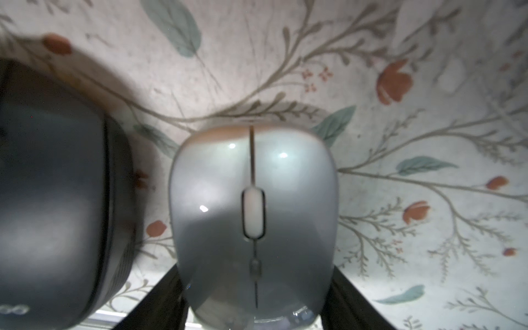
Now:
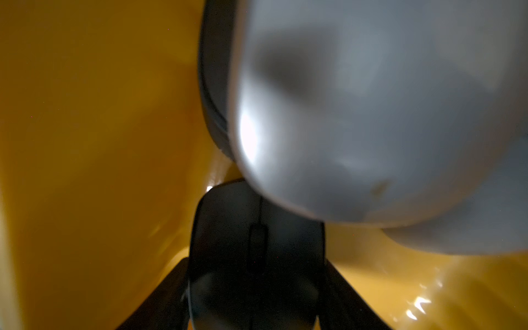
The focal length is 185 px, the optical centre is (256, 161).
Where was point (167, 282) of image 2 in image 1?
on the gripper
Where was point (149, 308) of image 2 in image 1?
on the gripper
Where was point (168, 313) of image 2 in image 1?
on the gripper
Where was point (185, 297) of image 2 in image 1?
on the gripper
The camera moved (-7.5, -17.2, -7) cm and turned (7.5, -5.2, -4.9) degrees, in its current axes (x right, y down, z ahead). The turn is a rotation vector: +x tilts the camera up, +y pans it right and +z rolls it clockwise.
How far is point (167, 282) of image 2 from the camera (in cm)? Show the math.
Match in image 1: it moves with the camera, so can't triangulate
Depth ~ 7.4 cm
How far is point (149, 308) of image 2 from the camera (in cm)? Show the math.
Match in image 1: it moves with the camera, so can't triangulate
Depth ~ 6.3 cm
